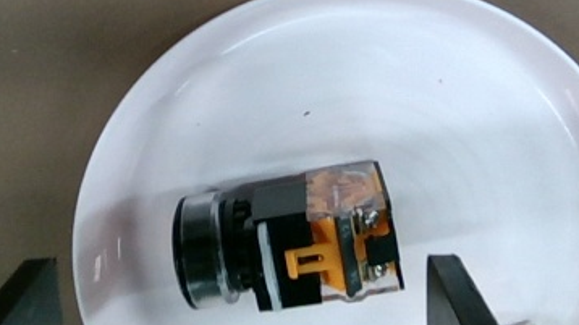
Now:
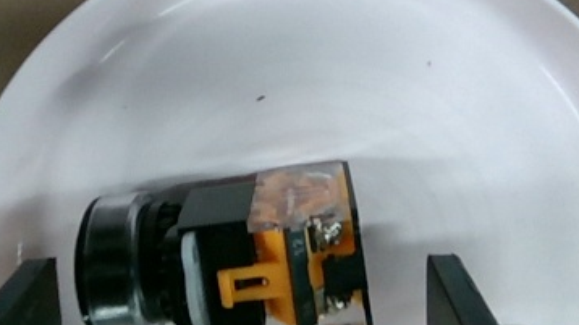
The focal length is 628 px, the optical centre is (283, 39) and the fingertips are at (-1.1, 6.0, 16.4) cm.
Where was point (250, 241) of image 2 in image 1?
[308, 227]
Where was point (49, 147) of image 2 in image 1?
[141, 159]
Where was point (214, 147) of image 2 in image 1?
[271, 153]
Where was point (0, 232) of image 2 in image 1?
[104, 228]
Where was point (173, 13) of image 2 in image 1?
[234, 51]
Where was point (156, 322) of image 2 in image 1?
[235, 292]
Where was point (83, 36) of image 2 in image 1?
[165, 73]
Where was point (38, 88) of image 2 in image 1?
[129, 115]
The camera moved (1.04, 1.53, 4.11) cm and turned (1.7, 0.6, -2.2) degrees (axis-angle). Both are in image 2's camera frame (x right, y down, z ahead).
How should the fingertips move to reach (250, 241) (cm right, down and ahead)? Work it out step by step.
Match in image 1: (308, 227)
Lens distortion: small
Without the rotation = (308, 227) rotated by (-1.7, -0.6, 2.2) degrees = (294, 248)
Disparity in x = 294 − 250 = 44 px
Pixels from centre = 294 − 283 = 11 px
Depth = (focal length × move right − pixels from centre × move ahead) / disparity = (628 × 1.04 − 11 × 4.11) / 44 = (653.12 − 45.21) / 44 = 607.91 / 44 = 13.8 cm
Right of the camera = (x − centre x) × depth / focal length = (250 − 283) × 13.8 / 628 = -0.7 cm
Down from the camera = (y − centre y) × depth / focal length = (241 − 39) × 13.8 / 628 = 4.4 cm
Offset = (right, down, depth) − fingertips = (-0.7, 4.4, 13.8) − (-1.1, 6.0, 16.4) = (0.4, -1.6, -2.6) cm
Would the fingertips close on that exact spot? no
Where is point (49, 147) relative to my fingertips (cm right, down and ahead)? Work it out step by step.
Match in image 1: (141, 159)
Lens distortion: small
Without the rotation = (141, 159) rotated by (-1.7, -0.6, 2.2) degrees = (128, 173)
Disparity in x = 128 − 49 = 79 px
Pixels from centre = 128 − 283 = -155 px
Depth = (focal length × move right − pixels from centre × move ahead) / disparity = (628 × 1.04 − (-155) × 4.11) / 79 = (653.12 − (-637.05)) / 79 = 1290.17 / 79 = 16.3 cm
Right of the camera = (x − centre x) × depth / focal length = (49 − 283) × 16.3 / 628 = -6.1 cm
Down from the camera = (y − centre y) × depth / focal length = (147 − 39) × 16.3 / 628 = 2.8 cm
Offset = (right, down, depth) − fingertips = (-6.1, 2.8, 16.3) − (-1.1, 6.0, 16.4) = (-5.0, -3.2, -0.1) cm
Would the fingertips close on that exact spot? no
